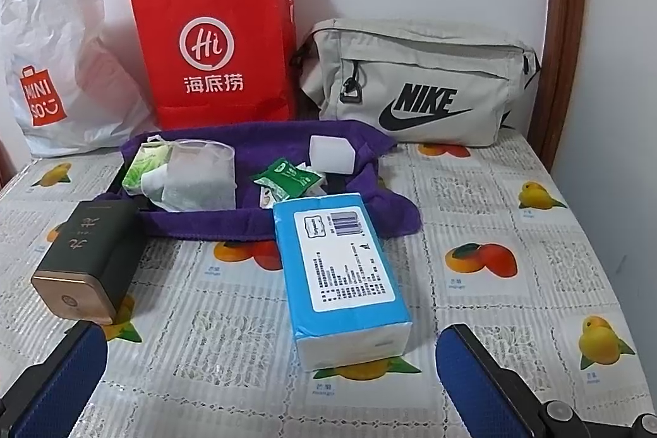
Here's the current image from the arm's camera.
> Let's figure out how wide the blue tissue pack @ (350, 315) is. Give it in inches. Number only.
3.4
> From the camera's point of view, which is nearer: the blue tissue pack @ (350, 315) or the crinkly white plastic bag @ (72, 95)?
blue tissue pack
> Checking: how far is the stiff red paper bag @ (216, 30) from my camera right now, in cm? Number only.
51.8
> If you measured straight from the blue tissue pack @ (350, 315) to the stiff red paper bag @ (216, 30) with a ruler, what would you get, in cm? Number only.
44.1
